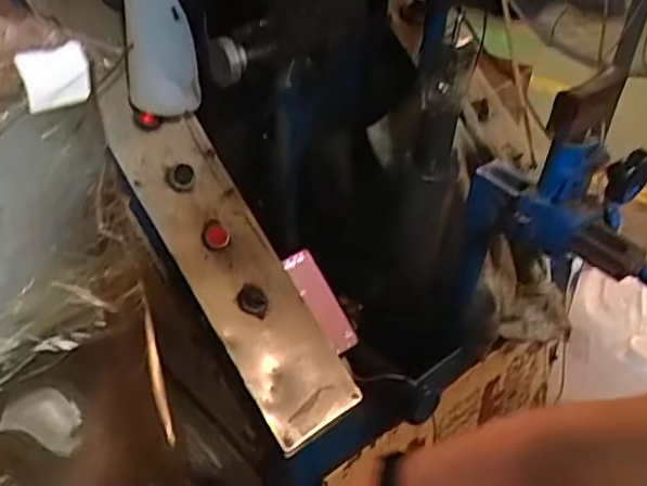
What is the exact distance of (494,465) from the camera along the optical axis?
1.289ft

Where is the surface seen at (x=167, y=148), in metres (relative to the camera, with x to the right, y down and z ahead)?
(-0.195, -0.119, 0.804)

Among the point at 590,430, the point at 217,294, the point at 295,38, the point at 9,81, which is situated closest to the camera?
the point at 9,81

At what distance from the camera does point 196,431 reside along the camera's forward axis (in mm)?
945

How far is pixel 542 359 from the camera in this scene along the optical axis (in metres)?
1.186

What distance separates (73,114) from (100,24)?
55.1 centimetres

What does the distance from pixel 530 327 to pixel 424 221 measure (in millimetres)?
234

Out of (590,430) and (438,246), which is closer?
(590,430)

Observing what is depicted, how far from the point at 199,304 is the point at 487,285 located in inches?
16.75

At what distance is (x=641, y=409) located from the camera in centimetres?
37.3

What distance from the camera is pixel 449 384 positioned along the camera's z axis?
37.69 inches

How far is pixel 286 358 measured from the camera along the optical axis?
80.0cm

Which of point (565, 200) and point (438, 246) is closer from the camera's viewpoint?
point (565, 200)

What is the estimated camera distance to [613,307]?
1375 mm

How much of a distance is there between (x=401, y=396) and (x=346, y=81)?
0.469 m

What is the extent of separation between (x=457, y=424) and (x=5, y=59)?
0.907 metres

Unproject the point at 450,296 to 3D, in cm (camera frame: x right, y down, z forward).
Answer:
(21.1, 9.0, 110.6)

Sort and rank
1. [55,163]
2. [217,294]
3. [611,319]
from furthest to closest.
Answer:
1. [611,319]
2. [217,294]
3. [55,163]

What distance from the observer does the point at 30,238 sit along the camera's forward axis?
12.43 inches

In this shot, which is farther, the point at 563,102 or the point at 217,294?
the point at 217,294

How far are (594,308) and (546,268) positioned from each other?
36.8 cm

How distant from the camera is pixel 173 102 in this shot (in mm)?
765

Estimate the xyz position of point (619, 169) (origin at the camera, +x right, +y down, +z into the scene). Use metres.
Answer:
(0.293, -0.073, 0.666)
